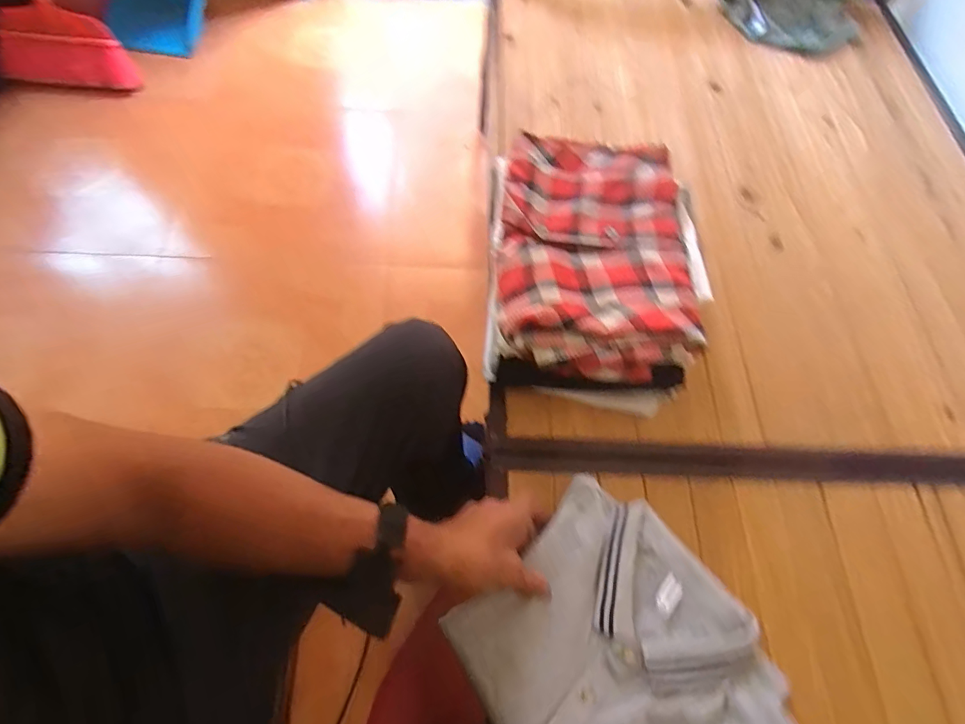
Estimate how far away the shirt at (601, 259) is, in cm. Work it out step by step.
Opposite edges: (601, 144), (601, 383)
Actual span ≈ 27.3 cm
Span in pixels = 383 − 144 = 239 px
Focal length ≈ 480 px
Depth = focal length × actual span ÷ span in pixels = 480 × 27.3 ÷ 239 = 54.8 cm
